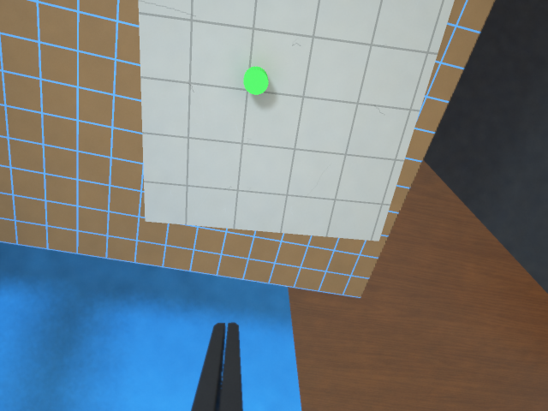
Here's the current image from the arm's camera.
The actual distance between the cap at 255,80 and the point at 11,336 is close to 23.7 in.
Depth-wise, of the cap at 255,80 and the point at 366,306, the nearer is the cap at 255,80.
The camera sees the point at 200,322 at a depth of 30.2 in.
